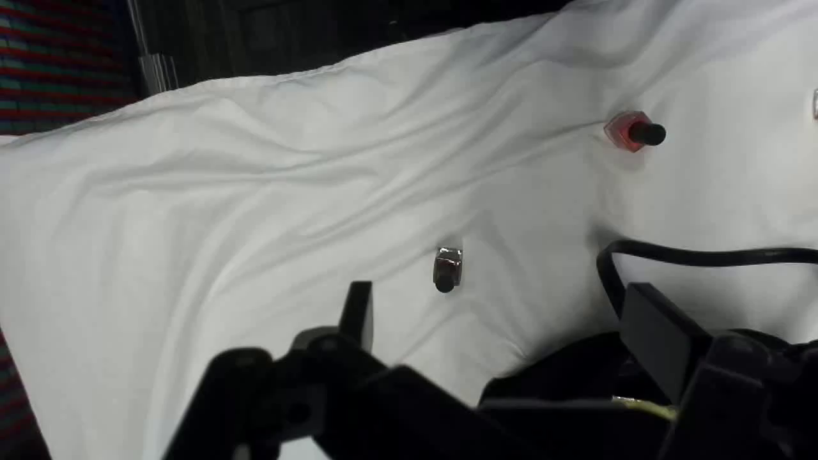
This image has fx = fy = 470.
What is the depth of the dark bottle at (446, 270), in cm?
49.0
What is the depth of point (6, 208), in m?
0.563
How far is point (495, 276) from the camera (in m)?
0.494
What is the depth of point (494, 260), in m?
0.491
